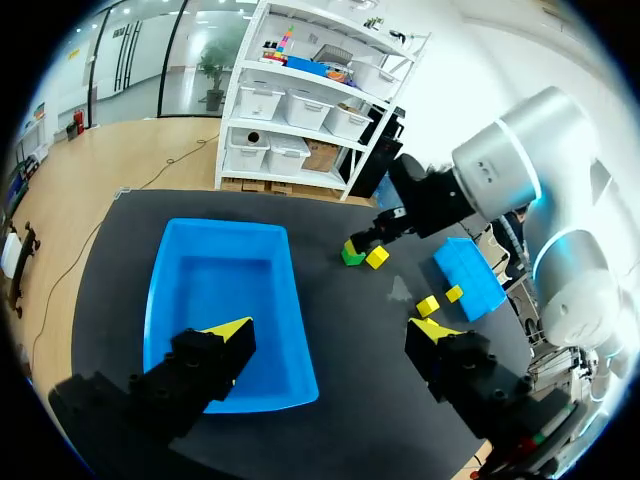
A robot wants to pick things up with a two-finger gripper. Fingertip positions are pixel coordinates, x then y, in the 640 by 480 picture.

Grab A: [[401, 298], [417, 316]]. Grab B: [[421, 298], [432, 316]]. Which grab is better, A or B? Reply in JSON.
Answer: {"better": "B", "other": "misses"}

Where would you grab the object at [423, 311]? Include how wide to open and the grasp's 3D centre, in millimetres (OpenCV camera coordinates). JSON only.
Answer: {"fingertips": [[417, 299], [432, 317]], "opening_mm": 50, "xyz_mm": [195, 131, 387]}

